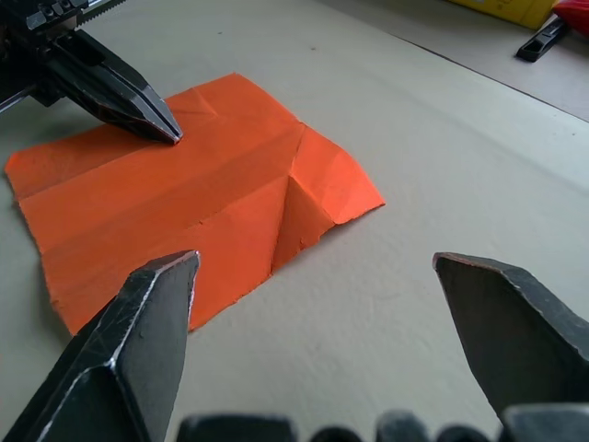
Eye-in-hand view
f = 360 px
**Question:** How far away does the spot at pixel (187, 287) sit from the point where this was shot (millimetres)?
**Answer:** 96 millimetres

**Question:** Which is closer to where the photo was taken from, the spot at pixel (543, 218) or the spot at pixel (103, 152)?
**Answer:** the spot at pixel (543, 218)

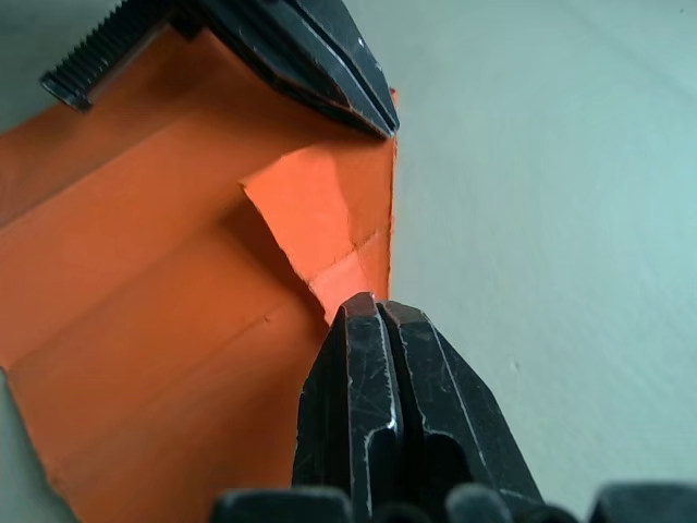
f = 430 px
**Question:** How far away does the spot at pixel (545, 301) sit from the point where this was shot (millimetres)?
**Answer:** 120 millimetres

**Question:** Which is closer to where the photo was taken from, the spot at pixel (33, 475) or the spot at pixel (472, 205)?
**Answer:** the spot at pixel (33, 475)

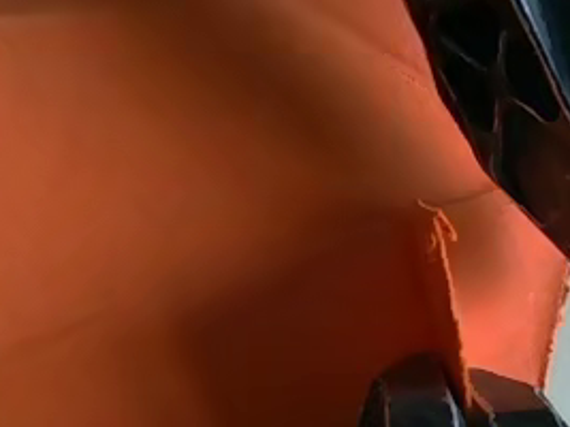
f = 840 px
**Question:** How far away does the spot at pixel (564, 16) sit from the point where this was shot (millimetres)?
**Answer:** 96 millimetres

**Question:** Which is closer to where the photo was taken from, the spot at pixel (124, 161) or the spot at pixel (291, 26)?
**Answer:** the spot at pixel (124, 161)

